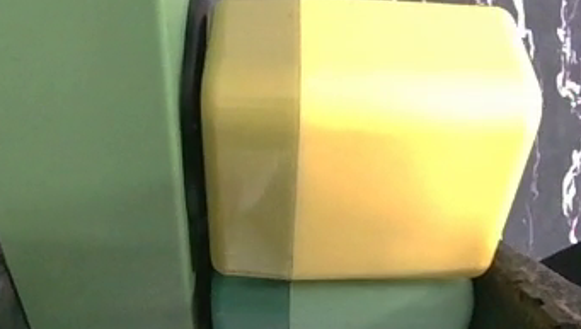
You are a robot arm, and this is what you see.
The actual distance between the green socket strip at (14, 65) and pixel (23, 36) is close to 0.4 cm.
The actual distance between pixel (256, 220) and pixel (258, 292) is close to 1.6 cm.
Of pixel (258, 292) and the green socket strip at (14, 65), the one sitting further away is pixel (258, 292).
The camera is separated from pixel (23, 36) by 8.2 cm.
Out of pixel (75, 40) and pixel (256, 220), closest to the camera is pixel (75, 40).
